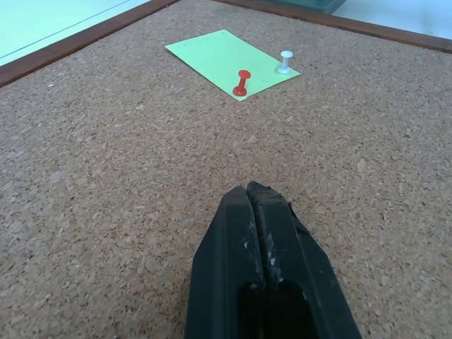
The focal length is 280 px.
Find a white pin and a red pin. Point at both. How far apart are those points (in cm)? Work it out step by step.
White pin: at (286, 63), depth ≈ 16.4 cm
Red pin: at (241, 84), depth ≈ 15.0 cm
Offset in the image plane ≈ 3.2 cm
Depth offset = 16.4 − 15.0 = 1.4 cm
Total distance = √(offset in the image plane² + depth offset²) = √(3.2² + 1.4²) = 3.5 cm
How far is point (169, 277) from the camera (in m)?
0.087
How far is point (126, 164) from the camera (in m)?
0.117
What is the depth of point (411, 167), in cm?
12.0
